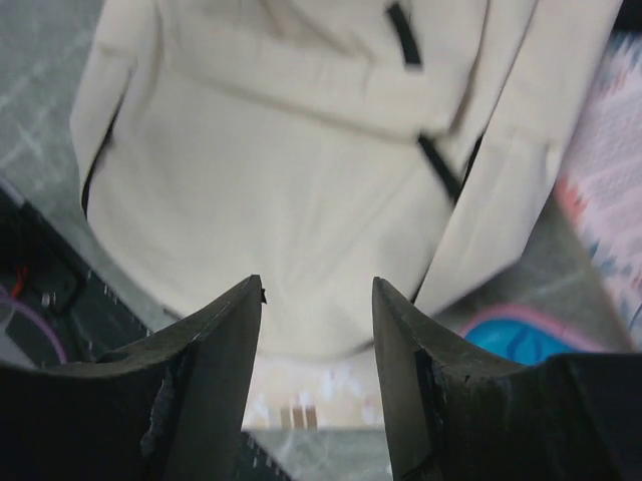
Prompt: Estimate the camera's range to the bag seen at [281, 151].
Response: 27.6 cm.

Prompt: am i right that the spot at [18, 136] is further from camera than the spot at [416, 234]
Response: Yes.

Prompt: Estimate the real-world distance between the spot at [318, 191] and the bag seen at [281, 151].
Response: 4.1 cm.

Prompt: So is the spot at [411, 125] further from the camera than 20 cm, would you say?
Response: Yes.

Prompt: Give me the depth of the spot at [381, 137].
Response: 25.6 cm.

Prompt: What's the distance from my viewpoint to the spot at [538, 78]?
Response: 23.0 cm.

Prompt: Determine whether the spot at [318, 191] is positioned at a distance of less than 10 cm from the camera.
Response: No.

Prompt: Could you estimate how far the spot at [257, 393] is from the camera?
Response: 30.1 cm.

